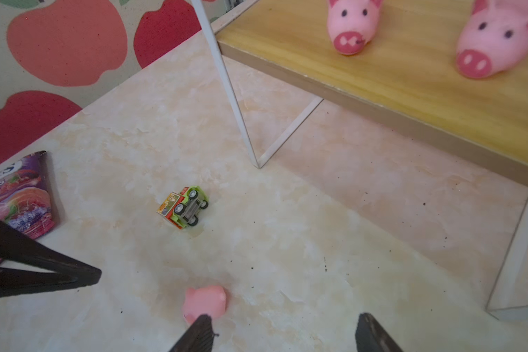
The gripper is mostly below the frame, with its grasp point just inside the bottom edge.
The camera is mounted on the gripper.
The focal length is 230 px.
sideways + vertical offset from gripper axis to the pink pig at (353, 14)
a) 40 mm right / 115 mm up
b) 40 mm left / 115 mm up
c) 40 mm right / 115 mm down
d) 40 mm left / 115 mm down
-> a
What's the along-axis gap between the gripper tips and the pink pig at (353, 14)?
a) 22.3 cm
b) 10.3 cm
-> b
